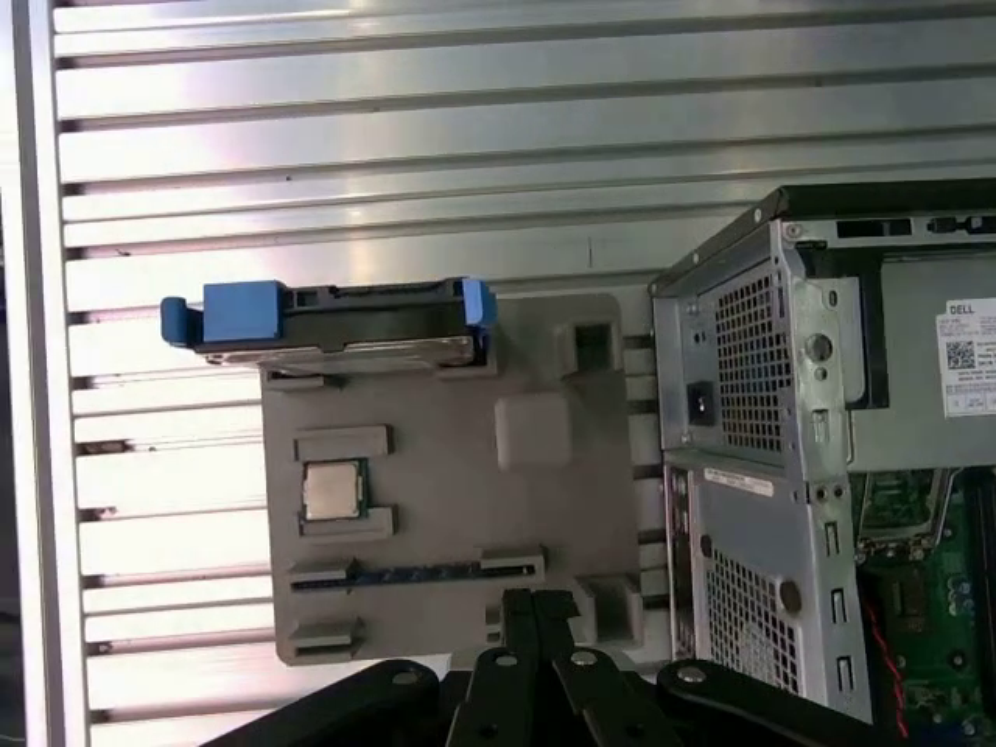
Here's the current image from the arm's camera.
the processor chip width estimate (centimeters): 3.8
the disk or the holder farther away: holder
